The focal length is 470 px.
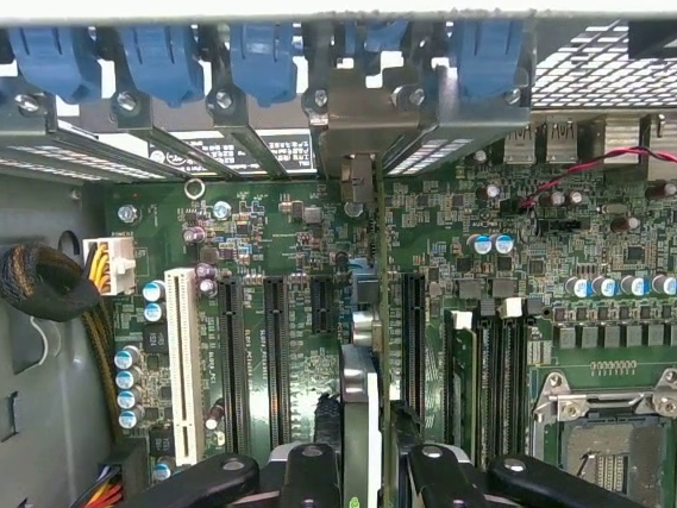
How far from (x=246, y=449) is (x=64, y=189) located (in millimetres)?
138

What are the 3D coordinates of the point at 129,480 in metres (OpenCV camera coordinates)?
(-0.089, 0.096, 0.193)

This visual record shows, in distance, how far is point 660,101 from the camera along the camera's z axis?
0.551ft

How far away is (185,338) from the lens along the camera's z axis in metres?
0.20

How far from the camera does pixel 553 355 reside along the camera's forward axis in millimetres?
216

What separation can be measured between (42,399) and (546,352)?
21.2 centimetres

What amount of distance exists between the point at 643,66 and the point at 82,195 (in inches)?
8.14

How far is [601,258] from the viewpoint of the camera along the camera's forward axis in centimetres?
21.4

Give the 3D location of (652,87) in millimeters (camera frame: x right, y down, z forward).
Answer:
(100, -53, 149)

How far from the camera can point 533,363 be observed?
0.711 feet

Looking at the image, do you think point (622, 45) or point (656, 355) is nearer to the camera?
point (622, 45)

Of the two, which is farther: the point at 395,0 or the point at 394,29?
the point at 394,29

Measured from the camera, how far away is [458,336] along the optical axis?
0.20 m

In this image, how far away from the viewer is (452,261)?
0.698ft

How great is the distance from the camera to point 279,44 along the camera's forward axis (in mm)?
86

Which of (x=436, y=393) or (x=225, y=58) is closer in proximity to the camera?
(x=225, y=58)

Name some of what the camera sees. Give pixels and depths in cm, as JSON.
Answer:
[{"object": "motherboard", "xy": [256, 217], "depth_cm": 20.9}, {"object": "CPU socket", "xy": [606, 436], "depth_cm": 21.8}, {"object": "gpu", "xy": [358, 418], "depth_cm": 13.9}, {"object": "blue latches", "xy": [261, 57], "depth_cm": 8.6}]

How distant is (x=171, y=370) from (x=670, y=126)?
0.738 feet
